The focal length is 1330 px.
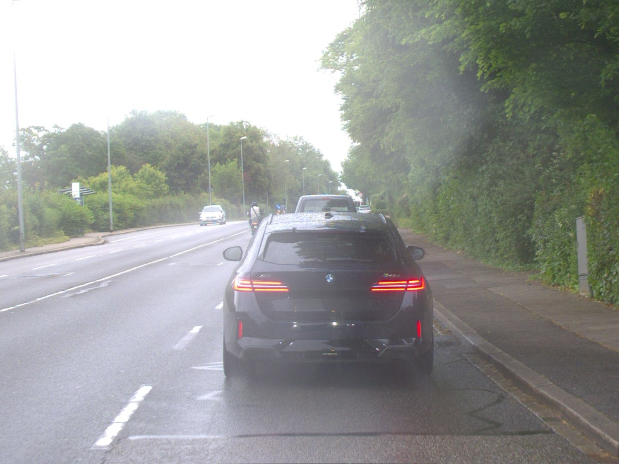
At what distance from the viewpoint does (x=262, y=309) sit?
419 inches

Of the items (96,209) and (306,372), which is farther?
(96,209)

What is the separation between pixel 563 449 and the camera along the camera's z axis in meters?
8.53

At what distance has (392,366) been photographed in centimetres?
1070

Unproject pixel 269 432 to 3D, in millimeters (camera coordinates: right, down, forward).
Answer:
(-323, 1594, 10613)

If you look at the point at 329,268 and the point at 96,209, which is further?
the point at 96,209

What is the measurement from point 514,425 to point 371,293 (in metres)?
1.55

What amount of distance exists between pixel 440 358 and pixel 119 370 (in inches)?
144

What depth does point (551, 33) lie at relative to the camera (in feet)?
65.9

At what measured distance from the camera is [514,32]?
19129 mm

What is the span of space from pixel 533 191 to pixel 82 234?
44.8m

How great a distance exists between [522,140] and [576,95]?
8.68m

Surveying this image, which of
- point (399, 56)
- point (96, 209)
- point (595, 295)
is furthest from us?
point (96, 209)

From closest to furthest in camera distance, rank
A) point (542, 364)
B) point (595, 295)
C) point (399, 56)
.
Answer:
point (542, 364) → point (595, 295) → point (399, 56)

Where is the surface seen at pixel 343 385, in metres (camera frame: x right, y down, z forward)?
(0.28, 1.24, 10.80)

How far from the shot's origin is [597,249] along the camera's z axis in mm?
18542

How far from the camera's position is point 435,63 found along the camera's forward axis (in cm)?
3103

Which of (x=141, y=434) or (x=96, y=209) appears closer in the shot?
(x=141, y=434)

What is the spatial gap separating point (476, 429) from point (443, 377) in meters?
0.50

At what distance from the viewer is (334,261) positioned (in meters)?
10.7

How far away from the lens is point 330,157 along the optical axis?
10807 millimetres

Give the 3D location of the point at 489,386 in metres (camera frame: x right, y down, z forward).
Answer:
(1.53, 1.31, 11.26)

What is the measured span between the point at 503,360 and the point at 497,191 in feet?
50.8
